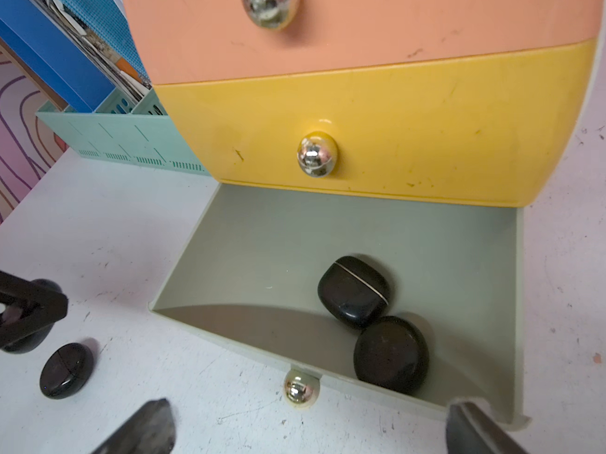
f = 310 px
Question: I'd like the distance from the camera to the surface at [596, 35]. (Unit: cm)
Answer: 10.7 cm

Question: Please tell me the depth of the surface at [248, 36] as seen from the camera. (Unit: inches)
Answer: 5.9 in

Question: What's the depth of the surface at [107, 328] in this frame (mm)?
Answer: 344 mm

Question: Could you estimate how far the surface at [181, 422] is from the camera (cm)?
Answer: 26.0 cm

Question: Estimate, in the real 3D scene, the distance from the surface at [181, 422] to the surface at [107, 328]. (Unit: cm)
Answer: 14.8 cm

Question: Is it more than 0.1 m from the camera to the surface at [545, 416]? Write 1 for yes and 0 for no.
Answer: 1

